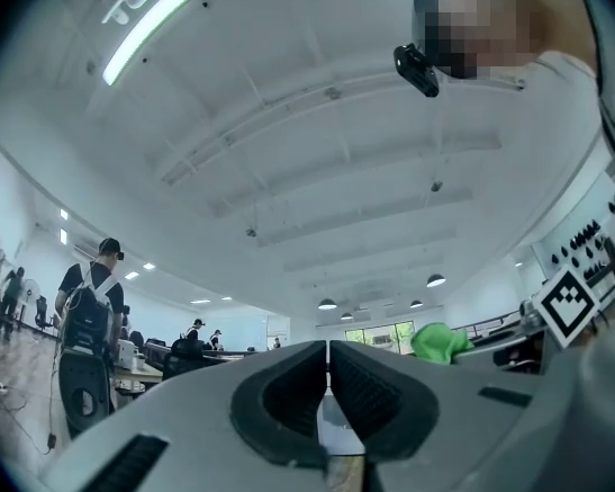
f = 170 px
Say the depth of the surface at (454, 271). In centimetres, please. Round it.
About 455 centimetres.

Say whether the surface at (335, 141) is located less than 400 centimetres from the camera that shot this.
Yes.

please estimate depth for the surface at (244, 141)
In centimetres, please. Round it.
About 205 centimetres.

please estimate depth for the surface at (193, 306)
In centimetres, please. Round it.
About 495 centimetres.

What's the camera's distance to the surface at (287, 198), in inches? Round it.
About 124 inches.

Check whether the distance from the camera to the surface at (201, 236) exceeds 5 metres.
No.

